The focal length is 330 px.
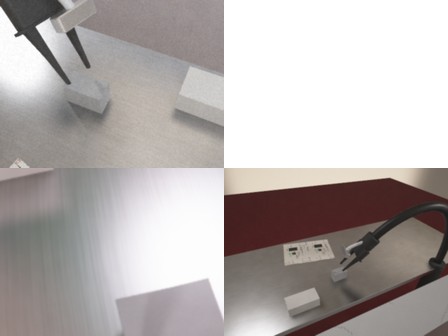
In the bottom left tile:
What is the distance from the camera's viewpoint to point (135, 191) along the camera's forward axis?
216 mm

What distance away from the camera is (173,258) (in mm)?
192

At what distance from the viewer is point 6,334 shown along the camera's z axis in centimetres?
17.8

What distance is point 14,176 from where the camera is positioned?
0.747 feet

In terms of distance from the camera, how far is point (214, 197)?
209 millimetres

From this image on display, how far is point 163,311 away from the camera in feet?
0.417
